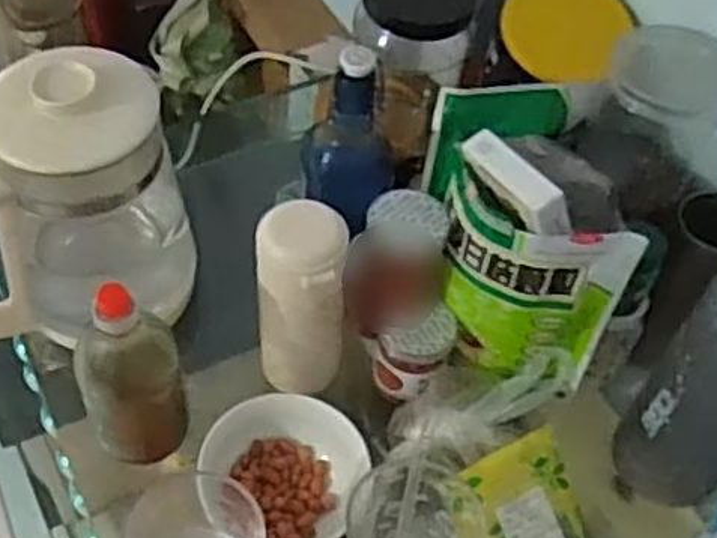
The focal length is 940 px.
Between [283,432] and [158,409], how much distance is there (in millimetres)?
100

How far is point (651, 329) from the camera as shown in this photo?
2.516 ft

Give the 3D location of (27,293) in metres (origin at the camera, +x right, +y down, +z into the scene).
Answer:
(-0.266, 0.020, 0.738)

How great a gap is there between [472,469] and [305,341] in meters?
0.152

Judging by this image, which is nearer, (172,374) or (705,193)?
(172,374)

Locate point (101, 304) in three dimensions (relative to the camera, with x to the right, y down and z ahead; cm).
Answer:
(-16.6, 2.3, 59.5)

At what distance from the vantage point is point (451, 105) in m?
0.663

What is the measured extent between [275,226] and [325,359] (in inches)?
5.48

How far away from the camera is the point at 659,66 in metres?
0.711

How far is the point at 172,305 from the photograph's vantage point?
75.9 cm

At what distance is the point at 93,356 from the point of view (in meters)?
0.630

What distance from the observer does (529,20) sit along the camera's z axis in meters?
0.729

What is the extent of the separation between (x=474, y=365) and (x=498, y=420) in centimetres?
8.4

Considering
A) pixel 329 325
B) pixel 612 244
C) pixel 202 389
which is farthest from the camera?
pixel 202 389

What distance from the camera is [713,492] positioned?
28.70 inches

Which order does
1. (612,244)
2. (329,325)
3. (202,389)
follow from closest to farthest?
1. (612,244)
2. (329,325)
3. (202,389)

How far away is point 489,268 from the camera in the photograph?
2.199 ft

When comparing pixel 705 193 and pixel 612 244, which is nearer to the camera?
pixel 612 244

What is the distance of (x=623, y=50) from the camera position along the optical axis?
2.242ft

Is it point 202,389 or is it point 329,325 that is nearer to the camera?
point 329,325

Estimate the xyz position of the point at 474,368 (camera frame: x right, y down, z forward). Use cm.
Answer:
(9.0, 7.9, 74.2)

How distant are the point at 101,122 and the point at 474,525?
374 millimetres

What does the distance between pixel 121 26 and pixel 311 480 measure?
0.852m
